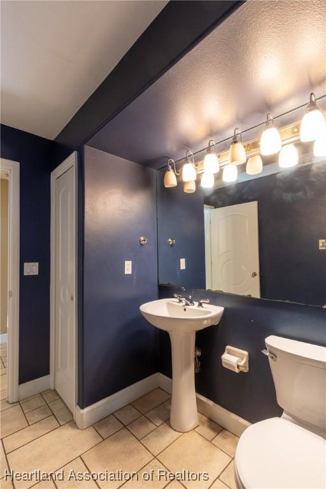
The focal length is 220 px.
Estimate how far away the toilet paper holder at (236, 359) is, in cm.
145.2
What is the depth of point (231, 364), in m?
1.446
